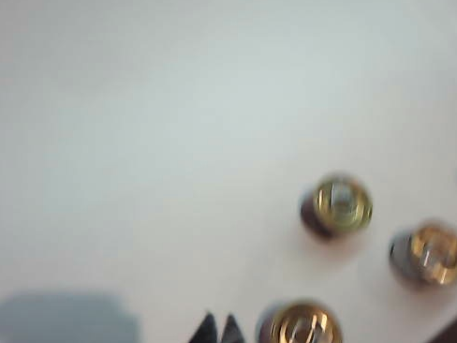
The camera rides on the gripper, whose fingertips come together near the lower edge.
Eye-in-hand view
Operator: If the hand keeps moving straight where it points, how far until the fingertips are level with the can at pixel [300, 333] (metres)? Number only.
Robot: 0.149
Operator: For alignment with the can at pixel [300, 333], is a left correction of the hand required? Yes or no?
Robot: no
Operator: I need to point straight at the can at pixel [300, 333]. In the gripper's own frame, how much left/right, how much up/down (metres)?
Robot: right 0.037, down 0.184
